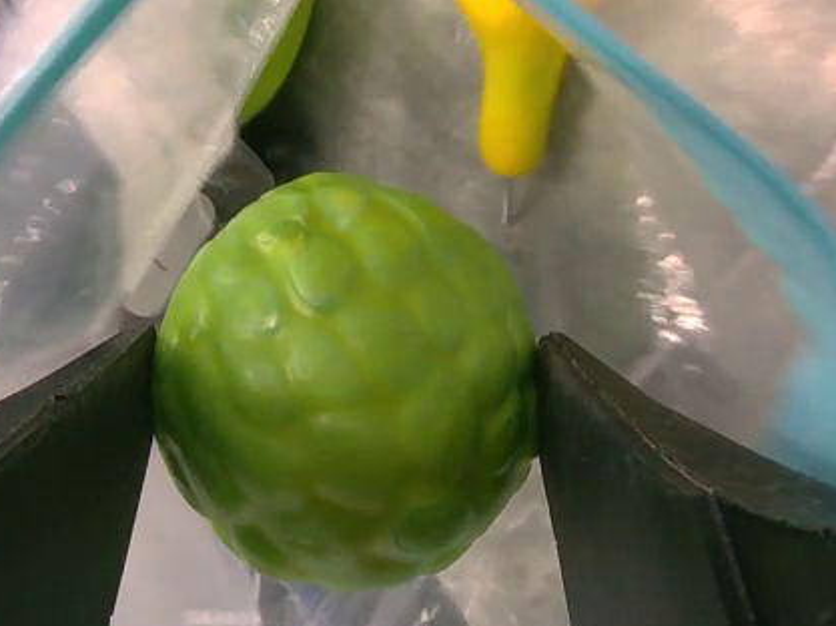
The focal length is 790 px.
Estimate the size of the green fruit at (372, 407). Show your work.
Real size ≈ 6.6 cm
Endpoints: (209, 244), (488, 523)
Apparent size = √((488 − 209)² + (523 − 244)²) = 395 px
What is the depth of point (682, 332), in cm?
15.7
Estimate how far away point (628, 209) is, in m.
0.16
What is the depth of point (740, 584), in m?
0.06
